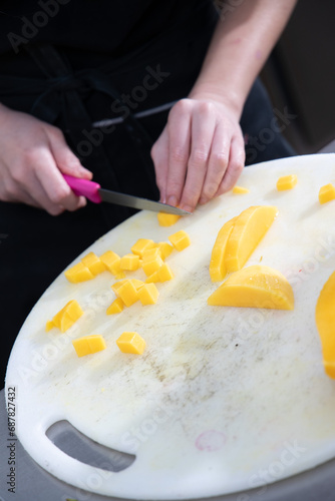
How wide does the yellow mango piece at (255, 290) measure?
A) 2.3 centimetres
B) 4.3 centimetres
B)
